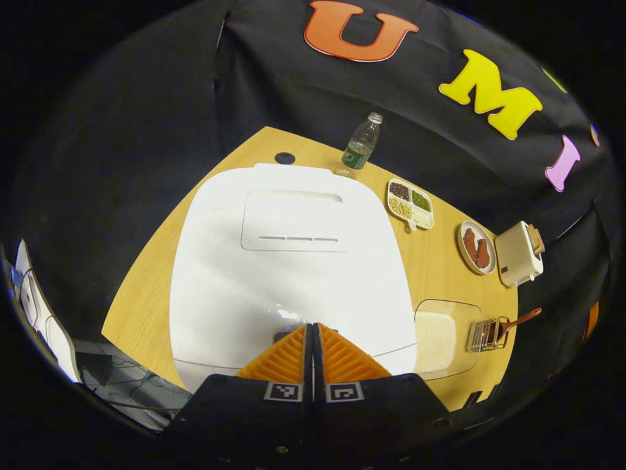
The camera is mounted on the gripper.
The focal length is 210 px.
### How far does the point at (276, 100) lie from the point of view of this shot? Reply in plain English.
Close to 20.9 inches.

### distance camera the white rice cooker near (288, 261)
Reply in plain English.
It's about 6.8 inches away.

### Say whether the point at (289, 349) is located less than 1.9 inches from the camera that shot this. Return a boolean.
False

### Guess how far the point at (286, 107) is from the lens. Reply in plain English.
21.8 inches or so.

### Hey, which is nearer the camera, the point at (249, 128) or the point at (386, 326)? Reply in plain English.
The point at (386, 326) is closer.

### Depth reading at the point at (287, 128)? Reply in plain English.
Maybe 24.8 inches.

### The point at (456, 113) — depth? Reply in plain English.
16.1 inches, roughly.

### Any idea how far the white rice cooker near (288, 261) is from the point at (286, 107)? Reply in plain English.
My estimate is 24.7 inches.

